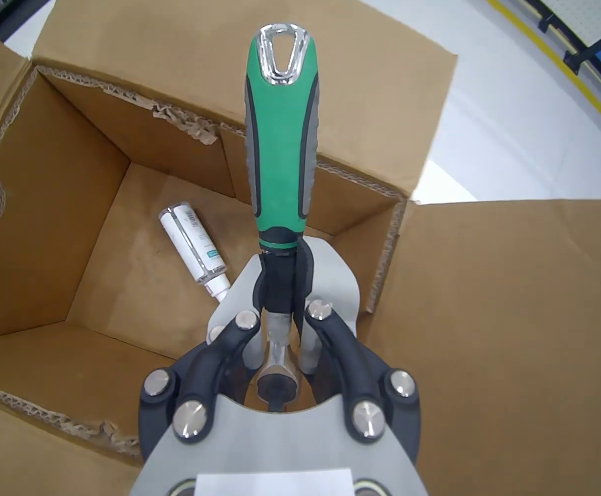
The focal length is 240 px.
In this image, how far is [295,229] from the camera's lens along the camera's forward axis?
0.103 m

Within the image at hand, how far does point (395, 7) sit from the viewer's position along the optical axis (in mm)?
1214

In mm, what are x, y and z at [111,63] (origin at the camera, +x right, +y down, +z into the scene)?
(-137, -134, 156)

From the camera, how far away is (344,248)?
268 millimetres

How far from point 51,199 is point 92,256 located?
0.313 ft

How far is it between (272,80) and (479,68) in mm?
1831

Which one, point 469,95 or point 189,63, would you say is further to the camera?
point 469,95

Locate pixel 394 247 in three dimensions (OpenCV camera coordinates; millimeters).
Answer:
(73, 1, 190)

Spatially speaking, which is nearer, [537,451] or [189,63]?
[537,451]

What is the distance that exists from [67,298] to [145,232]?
4.45 inches

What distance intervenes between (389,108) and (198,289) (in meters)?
0.277

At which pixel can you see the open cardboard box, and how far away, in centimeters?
(69, 190), 22.3 centimeters

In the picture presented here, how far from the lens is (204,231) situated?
11.07 inches

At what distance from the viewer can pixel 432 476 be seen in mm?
108

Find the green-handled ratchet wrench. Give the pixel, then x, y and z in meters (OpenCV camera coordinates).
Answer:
(281, 146), at (-0.007, -0.036, 0.086)

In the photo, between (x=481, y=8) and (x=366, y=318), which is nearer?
(x=366, y=318)

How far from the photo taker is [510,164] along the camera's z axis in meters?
1.236

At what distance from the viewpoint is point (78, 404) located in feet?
0.500

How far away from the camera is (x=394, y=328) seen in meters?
0.165
